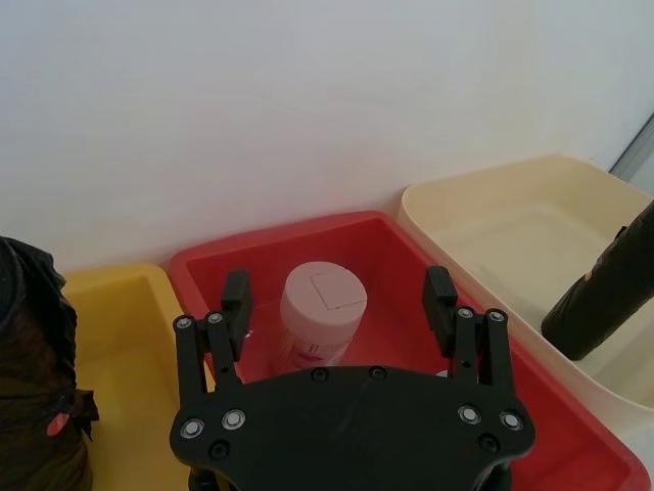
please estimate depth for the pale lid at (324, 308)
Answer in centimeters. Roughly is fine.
23 cm
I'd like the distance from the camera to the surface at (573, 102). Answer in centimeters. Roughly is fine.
50 cm
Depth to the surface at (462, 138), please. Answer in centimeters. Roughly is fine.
40 cm
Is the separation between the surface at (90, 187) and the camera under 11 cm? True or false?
False
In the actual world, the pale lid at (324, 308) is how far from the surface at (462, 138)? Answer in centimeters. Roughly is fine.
26 cm
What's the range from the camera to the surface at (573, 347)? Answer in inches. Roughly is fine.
14 in
